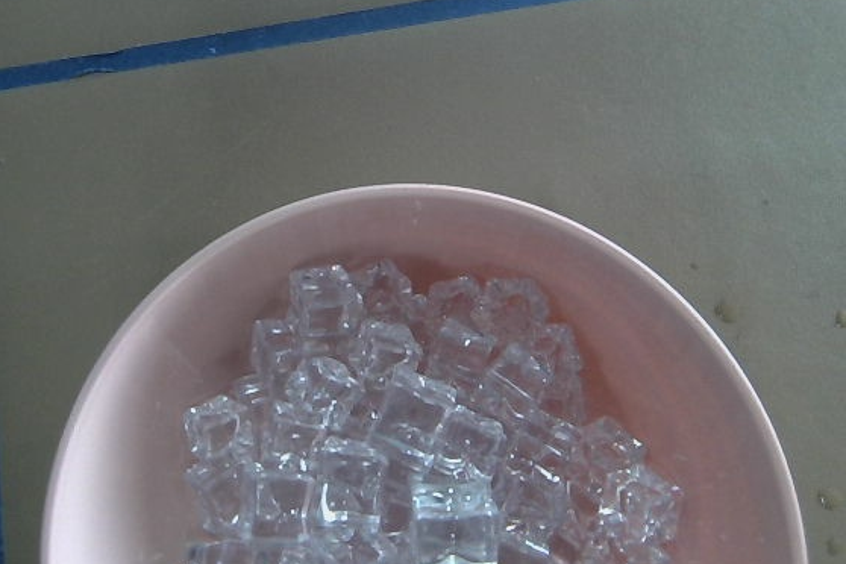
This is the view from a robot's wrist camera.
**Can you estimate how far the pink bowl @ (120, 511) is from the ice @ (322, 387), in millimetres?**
Between the ice @ (322, 387) and the pink bowl @ (120, 511), the distance is 76 mm.

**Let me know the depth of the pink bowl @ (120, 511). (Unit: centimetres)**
Seen from the camera, the pink bowl @ (120, 511) lies at a depth of 22.6 cm.

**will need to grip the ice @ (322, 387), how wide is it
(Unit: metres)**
For the ice @ (322, 387), the width is 0.023 m.

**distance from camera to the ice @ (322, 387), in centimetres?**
The range from the camera to the ice @ (322, 387) is 24.6 cm.

